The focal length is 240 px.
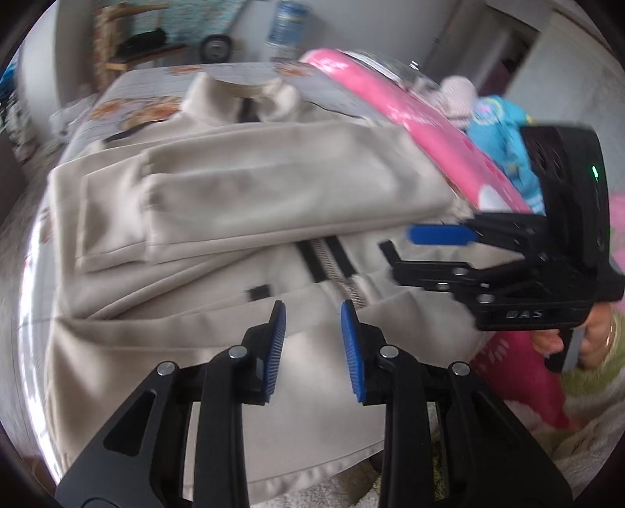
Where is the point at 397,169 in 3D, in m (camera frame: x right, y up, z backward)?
(0.108, 0.103, -0.287)

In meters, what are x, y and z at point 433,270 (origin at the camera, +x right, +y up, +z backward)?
(0.077, -0.013, -0.141)

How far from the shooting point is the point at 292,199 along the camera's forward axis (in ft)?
0.69

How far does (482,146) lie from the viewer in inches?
21.13

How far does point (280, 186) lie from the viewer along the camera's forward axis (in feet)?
0.71

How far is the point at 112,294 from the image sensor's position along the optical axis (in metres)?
0.12

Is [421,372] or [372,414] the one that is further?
[372,414]

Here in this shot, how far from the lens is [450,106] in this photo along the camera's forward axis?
609 mm

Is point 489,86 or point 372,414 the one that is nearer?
point 372,414

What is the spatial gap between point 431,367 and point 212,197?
0.19 m

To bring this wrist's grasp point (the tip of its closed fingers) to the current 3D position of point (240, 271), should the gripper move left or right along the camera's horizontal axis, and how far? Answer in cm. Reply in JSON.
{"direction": "left", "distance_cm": 5.4}

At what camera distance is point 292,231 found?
186 millimetres

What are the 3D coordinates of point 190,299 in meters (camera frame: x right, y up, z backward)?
(-0.085, -0.034, -0.147)

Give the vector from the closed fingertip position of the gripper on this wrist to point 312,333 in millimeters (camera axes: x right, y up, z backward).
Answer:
(-1, -22, -24)

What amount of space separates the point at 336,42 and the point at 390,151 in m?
2.10

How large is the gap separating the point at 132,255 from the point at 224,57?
1847 mm

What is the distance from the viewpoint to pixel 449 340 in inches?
7.05

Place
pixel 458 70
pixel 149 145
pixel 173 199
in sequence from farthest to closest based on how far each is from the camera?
1. pixel 458 70
2. pixel 149 145
3. pixel 173 199

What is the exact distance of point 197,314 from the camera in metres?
0.14

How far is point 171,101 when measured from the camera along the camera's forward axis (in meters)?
0.29

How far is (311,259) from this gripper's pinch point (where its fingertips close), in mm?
64

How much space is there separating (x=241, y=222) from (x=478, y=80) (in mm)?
3767

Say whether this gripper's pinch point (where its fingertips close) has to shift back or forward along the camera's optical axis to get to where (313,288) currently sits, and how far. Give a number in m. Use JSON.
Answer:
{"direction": "forward", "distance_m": 0.047}

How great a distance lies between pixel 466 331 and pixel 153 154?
347mm

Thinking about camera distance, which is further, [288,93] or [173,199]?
[288,93]

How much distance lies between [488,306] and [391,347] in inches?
2.93

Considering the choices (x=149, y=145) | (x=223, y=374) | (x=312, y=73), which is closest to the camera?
(x=223, y=374)
